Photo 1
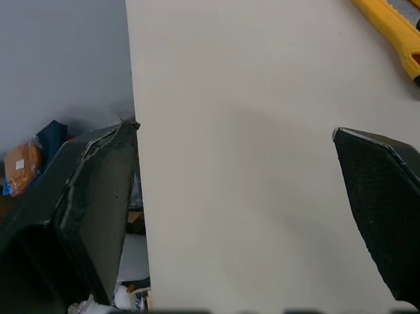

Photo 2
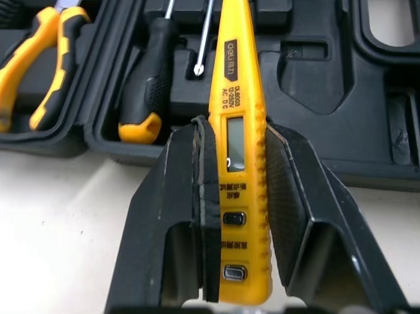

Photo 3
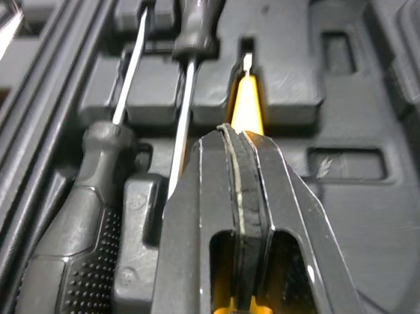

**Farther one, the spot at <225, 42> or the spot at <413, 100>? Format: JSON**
{"value": "spot at <225, 42>"}

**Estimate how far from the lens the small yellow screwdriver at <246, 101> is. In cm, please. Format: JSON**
{"value_cm": 11.3}

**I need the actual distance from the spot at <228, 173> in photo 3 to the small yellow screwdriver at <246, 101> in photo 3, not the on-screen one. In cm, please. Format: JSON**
{"value_cm": 5.3}

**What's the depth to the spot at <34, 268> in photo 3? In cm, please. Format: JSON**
{"value_cm": 8.5}

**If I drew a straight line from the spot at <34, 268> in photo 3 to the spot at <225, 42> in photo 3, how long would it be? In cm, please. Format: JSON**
{"value_cm": 10.9}

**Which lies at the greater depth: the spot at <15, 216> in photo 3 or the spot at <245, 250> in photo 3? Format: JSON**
{"value": "spot at <15, 216> in photo 3"}

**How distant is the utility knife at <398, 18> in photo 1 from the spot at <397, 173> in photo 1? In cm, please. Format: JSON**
{"value_cm": 14.5}

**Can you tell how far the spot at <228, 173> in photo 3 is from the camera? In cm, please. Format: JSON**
{"value_cm": 6.8}

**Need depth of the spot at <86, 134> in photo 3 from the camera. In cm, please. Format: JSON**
{"value_cm": 11.1}

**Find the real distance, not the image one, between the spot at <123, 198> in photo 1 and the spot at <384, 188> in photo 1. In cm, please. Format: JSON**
{"value_cm": 6.7}

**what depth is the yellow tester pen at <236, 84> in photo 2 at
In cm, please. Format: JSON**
{"value_cm": 9.9}

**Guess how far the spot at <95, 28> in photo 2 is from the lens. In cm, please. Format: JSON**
{"value_cm": 18.2}

